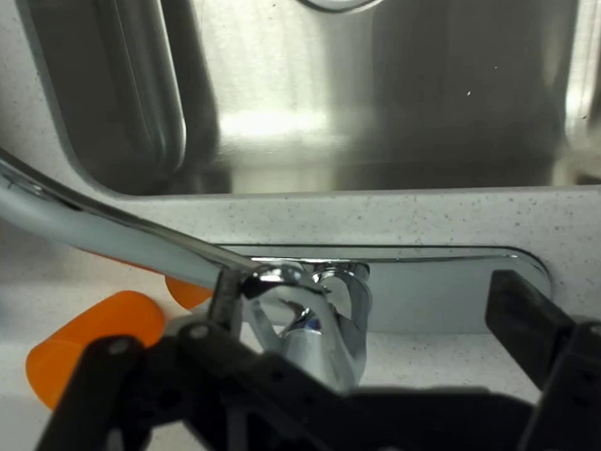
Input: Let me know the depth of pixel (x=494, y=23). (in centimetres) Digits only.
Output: 36.8
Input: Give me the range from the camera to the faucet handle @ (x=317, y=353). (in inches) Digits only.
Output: 8.7
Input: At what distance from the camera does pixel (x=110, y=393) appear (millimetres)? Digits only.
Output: 90
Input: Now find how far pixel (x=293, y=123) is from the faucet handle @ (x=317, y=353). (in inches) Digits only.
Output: 10.2
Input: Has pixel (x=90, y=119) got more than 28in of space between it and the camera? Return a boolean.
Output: false
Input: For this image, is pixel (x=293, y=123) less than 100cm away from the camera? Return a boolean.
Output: true
